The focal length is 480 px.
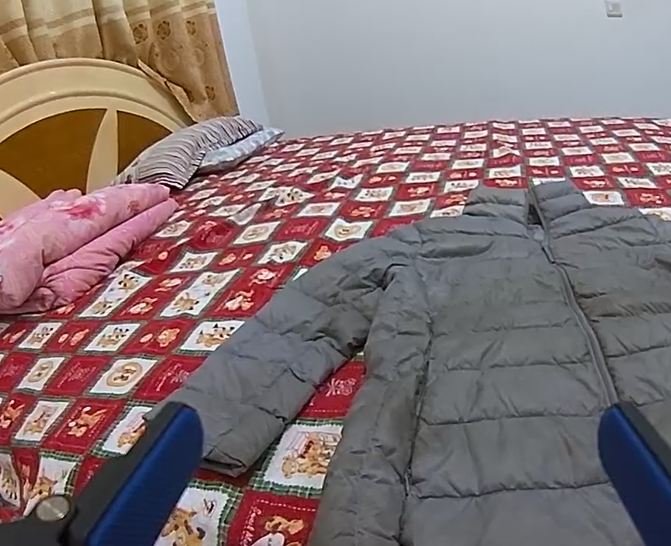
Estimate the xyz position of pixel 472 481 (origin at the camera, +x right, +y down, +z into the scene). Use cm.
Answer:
(9.6, 15.3, 31.3)

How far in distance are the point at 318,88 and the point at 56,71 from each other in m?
1.583

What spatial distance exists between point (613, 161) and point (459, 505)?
95.9 centimetres

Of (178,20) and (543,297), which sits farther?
(178,20)

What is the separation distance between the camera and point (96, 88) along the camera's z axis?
1.441 meters

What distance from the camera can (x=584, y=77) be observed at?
2.069 m

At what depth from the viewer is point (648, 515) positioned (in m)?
0.072

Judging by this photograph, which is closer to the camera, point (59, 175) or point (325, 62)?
point (59, 175)

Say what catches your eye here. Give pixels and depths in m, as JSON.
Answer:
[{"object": "grey puffer jacket", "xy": [511, 363], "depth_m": 0.418}, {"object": "striped pillow", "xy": [193, 149], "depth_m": 1.542}, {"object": "folded pink quilt", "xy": [46, 254], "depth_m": 0.799}, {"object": "red checked bear-print cover", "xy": [115, 363], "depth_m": 0.586}]

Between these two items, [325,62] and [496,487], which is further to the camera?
[325,62]

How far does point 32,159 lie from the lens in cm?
122.6

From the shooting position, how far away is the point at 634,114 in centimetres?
204.9

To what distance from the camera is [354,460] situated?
33.2 cm

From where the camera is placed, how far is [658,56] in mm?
1867

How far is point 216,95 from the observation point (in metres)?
2.055

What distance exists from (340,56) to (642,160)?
1.906 metres

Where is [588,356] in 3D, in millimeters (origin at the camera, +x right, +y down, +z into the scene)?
(237, 80, 400)

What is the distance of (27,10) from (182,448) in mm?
1691
